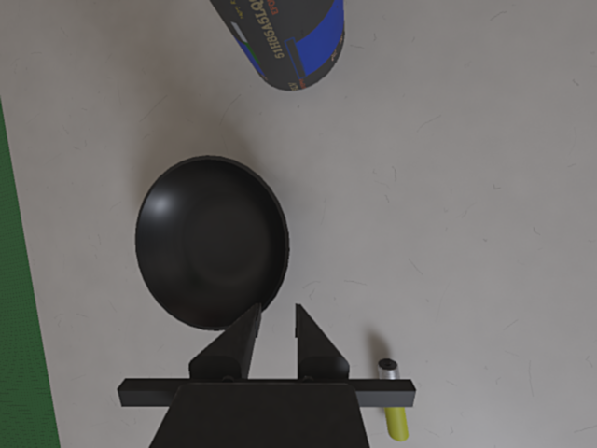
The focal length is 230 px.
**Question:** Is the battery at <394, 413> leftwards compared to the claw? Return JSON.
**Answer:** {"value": false}

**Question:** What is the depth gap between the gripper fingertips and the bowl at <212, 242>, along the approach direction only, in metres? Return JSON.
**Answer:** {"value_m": 0.053}

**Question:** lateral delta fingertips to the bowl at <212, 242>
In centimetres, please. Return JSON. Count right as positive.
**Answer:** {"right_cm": -6.1}

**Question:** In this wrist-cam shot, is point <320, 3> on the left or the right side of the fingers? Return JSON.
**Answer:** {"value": "right"}

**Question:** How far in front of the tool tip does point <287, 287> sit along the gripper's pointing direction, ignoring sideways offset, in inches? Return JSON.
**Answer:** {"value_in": 1.2}

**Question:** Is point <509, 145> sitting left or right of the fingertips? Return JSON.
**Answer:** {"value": "right"}

